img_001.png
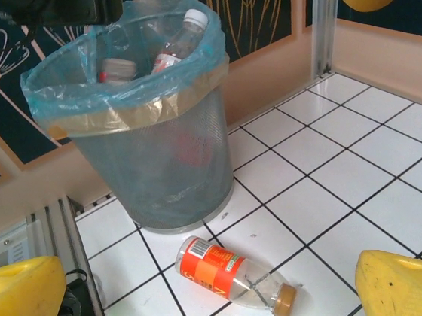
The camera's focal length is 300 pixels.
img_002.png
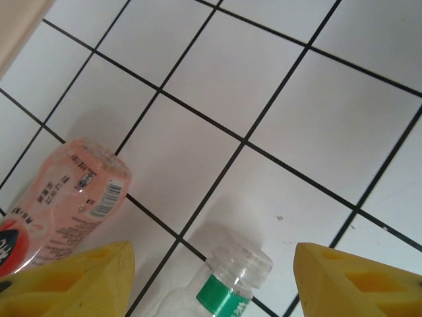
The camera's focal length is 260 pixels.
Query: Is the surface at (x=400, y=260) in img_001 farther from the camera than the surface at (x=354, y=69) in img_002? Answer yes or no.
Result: no
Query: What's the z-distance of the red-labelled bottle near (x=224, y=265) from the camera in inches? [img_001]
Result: approximately 15.0 in
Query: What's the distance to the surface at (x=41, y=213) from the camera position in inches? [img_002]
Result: approximately 7.6 in
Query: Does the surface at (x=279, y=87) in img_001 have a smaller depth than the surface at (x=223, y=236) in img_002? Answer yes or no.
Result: no
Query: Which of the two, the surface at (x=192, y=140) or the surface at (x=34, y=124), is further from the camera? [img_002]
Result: the surface at (x=34, y=124)
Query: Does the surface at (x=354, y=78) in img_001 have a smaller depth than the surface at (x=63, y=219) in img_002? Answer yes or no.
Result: no
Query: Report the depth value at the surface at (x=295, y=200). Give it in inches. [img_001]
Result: approximately 19.8 in
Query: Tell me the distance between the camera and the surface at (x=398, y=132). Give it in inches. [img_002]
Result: approximately 7.7 in
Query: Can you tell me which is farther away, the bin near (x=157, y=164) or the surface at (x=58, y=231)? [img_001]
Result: the surface at (x=58, y=231)
